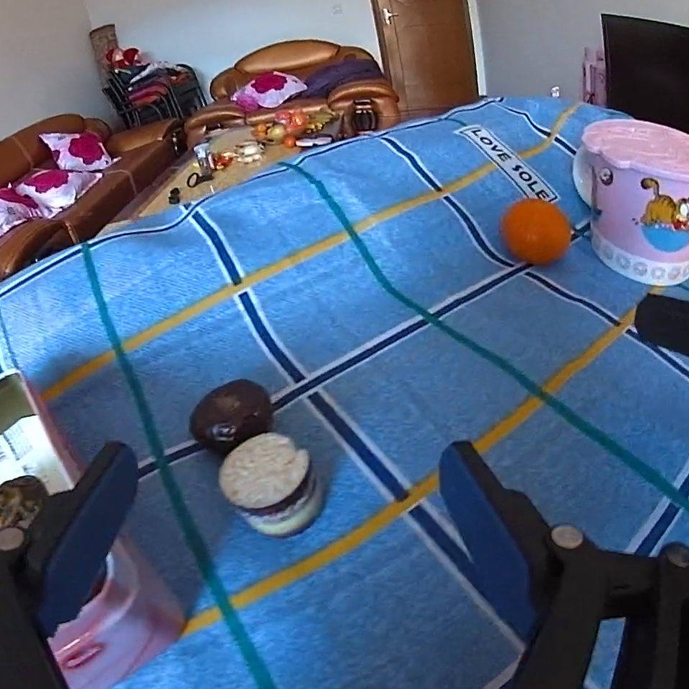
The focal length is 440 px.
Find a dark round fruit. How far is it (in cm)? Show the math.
Location: (233, 417)
Edge pixels: (192, 437), (269, 395)
Span in pixels = √((269 − 192)² + (437 − 395)²) = 88 px
Physical span ≈ 3.8 cm
Distance = focal length × physical span ÷ span in pixels = 440 × 3.8 ÷ 88 = 19.0 cm
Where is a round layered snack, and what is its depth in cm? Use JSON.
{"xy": [275, 485], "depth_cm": 14.2}
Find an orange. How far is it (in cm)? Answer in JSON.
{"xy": [536, 231], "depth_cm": 23.7}
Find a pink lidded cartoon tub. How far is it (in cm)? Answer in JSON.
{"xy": [650, 200], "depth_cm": 18.0}
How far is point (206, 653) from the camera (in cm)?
12.1
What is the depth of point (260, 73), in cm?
311.0
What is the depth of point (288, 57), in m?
3.073
